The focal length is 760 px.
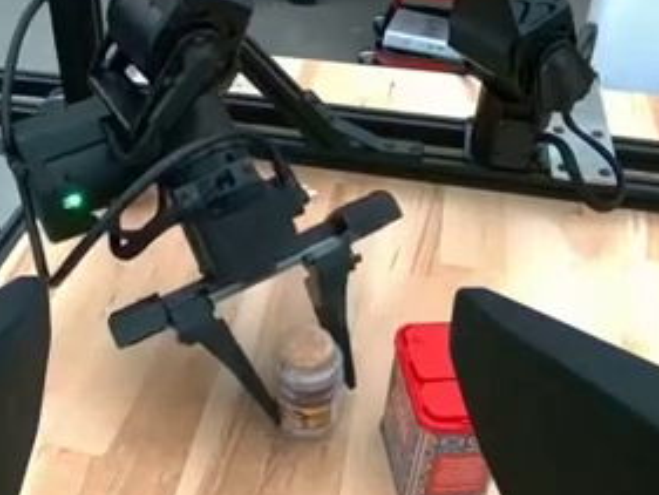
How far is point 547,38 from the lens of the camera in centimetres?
55.8

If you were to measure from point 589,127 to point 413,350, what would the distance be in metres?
0.35

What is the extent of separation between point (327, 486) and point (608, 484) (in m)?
0.38

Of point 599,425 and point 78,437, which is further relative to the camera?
point 78,437

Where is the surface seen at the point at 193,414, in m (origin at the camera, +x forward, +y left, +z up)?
(0.468, 0.084, -0.102)

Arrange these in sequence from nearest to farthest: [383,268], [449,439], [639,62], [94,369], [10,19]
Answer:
[449,439], [94,369], [383,268], [639,62], [10,19]

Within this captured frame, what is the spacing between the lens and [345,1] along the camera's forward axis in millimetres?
2614

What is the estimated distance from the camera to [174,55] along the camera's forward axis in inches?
15.40

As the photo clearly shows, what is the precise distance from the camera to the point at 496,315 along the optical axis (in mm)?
102

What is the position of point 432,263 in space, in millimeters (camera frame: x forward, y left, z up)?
(584, -72, -11)

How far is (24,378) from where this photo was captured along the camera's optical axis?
0.09m

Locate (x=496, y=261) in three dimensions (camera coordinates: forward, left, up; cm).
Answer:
(59.2, -11.8, -0.9)

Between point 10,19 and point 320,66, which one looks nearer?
point 320,66

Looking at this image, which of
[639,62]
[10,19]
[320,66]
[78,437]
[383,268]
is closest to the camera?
[78,437]

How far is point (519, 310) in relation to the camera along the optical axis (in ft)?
0.34

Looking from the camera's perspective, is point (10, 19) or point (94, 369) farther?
point (10, 19)

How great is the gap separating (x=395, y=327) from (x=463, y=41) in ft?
0.71

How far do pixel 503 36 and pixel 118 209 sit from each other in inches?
11.92

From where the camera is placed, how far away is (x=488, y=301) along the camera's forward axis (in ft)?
0.35

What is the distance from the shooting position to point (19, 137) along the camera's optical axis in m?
0.40

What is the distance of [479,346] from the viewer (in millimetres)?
105

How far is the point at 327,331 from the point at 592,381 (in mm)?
380

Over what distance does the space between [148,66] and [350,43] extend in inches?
82.23
